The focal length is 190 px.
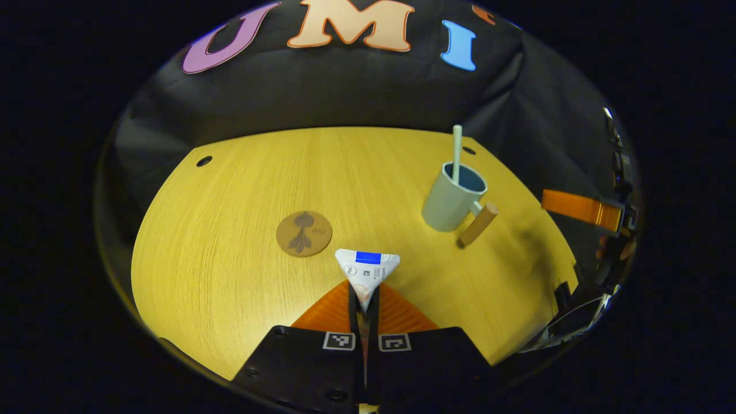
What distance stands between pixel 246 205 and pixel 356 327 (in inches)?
11.77

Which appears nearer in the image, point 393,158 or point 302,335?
point 302,335

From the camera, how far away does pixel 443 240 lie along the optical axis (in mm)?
271

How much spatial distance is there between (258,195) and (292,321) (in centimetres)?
25.3

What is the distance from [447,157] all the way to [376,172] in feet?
0.864

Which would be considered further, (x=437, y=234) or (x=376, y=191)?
(x=376, y=191)

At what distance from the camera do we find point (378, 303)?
0.107 meters

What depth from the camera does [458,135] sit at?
228 millimetres

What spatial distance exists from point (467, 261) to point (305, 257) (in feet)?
0.782

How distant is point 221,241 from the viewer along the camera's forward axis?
0.214 m

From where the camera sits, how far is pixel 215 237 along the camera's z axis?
21.7 centimetres

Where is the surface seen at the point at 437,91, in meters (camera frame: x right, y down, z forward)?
(0.243, -0.475, 0.481)

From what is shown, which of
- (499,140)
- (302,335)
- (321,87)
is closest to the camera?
(302,335)

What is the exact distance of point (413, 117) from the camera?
57.3cm

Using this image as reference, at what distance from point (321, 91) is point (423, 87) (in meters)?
0.334

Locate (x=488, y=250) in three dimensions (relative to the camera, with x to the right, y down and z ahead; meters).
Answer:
(0.211, 0.081, 0.267)

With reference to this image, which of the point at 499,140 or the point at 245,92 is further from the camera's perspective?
the point at 499,140

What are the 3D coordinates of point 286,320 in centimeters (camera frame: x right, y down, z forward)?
(-9.5, 14.5, 16.2)

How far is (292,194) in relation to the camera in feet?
1.022

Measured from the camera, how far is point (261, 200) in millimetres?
290

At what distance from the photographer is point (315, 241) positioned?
246 mm

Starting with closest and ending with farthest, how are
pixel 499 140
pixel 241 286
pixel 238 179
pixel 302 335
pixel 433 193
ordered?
pixel 302 335, pixel 241 286, pixel 433 193, pixel 238 179, pixel 499 140

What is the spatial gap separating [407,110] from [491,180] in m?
0.382
